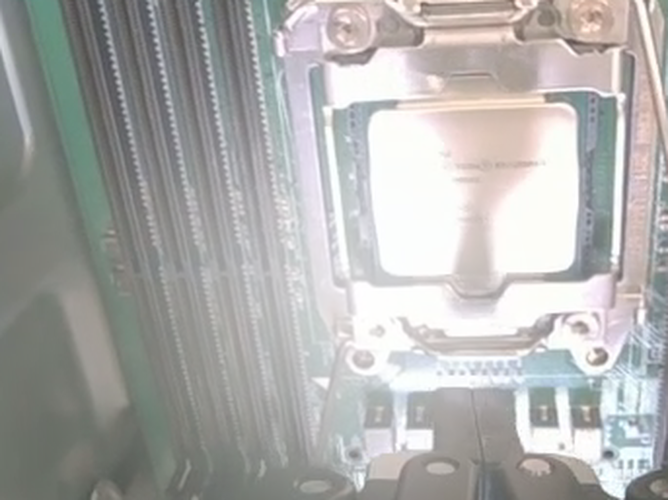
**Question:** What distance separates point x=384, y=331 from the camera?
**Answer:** approximately 181 mm

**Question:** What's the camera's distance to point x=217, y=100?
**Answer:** approximately 164 mm

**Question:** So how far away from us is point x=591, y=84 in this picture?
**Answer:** approximately 143 mm

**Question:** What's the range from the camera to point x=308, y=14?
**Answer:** approximately 149 mm

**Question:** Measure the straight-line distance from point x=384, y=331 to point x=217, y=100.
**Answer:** approximately 65 mm

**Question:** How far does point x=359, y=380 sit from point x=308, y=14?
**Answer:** approximately 92 mm

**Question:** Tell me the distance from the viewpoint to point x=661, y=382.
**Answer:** approximately 182 mm

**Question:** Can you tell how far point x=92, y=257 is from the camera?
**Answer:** approximately 190 mm

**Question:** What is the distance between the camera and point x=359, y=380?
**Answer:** approximately 195 mm

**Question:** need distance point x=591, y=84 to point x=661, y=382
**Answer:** approximately 81 mm

